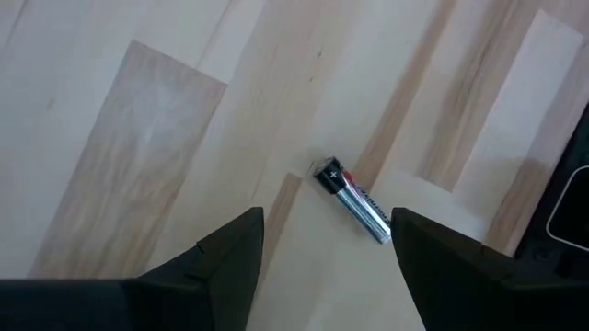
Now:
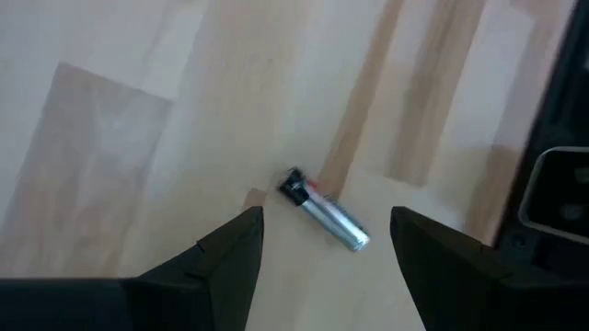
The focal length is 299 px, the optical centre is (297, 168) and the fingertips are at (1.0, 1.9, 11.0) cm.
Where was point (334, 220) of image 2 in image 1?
[365, 211]
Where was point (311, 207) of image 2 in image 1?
[345, 196]
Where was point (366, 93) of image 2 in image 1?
[406, 96]
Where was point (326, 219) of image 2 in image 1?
[357, 209]
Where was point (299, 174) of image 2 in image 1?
[337, 164]
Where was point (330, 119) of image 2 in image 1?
[370, 116]
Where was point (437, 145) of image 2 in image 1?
[470, 153]
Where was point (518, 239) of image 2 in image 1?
[540, 252]
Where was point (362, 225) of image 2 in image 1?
[388, 220]
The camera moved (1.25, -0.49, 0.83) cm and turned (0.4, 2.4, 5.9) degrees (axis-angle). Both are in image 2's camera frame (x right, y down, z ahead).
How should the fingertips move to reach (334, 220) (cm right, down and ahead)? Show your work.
In image 1: (365, 211)
Lens distortion: small
Corrected for the turn = (365, 211) rotated by (-0.4, -2.4, -5.9) degrees = (356, 206)
Disparity in x = 356 - 334 = 22 px
Pixels from centre = 356 - 297 = 59 px
Depth = (focal length * move right - pixels from centre * move ahead) / disparity = (299 * 1.25 - 59 * 0.83) / 22 = (373.75 - 48.97) / 22 = 324.78 / 22 = 14.8 cm
Right of the camera = (x - centre x) * depth / focal length = (334 - 297) * 14.8 / 299 = 1.8 cm
Down from the camera = (y - centre y) * depth / focal length = (220 - 168) * 14.8 / 299 = 2.6 cm
From the fingertips = (right, down, depth) - fingertips = (1.8, 2.6, 14.8) - (1.0, 1.9, 11.0) = (0.8, 0.7, 3.8) cm
Between the fingers? no
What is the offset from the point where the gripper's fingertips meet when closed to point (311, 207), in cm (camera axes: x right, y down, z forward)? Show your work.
In image 1: (345, 196)
Lens distortion: small
Corrected for the turn = (345, 196) rotated by (-0.4, -2.4, -5.9) degrees = (335, 194)
Disparity in x = 335 - 311 = 24 px
Pixels from centre = 335 - 297 = 38 px
Depth = (focal length * move right - pixels from centre * move ahead) / disparity = (299 * 1.25 - 38 * 0.83) / 24 = (373.75 - 31.54) / 24 = 342.21 / 24 = 14.3 cm
Right of the camera = (x - centre x) * depth / focal length = (311 - 297) * 14.3 / 299 = 0.7 cm
Down from the camera = (y - centre y) * depth / focal length = (207 - 168) * 14.3 / 299 = 1.9 cm
From the fingertips = (right, down, depth) - fingertips = (0.7, 1.9, 14.3) - (1.0, 1.9, 11.0) = (-0.3, 0.0, 3.3) cm
Between the fingers? no
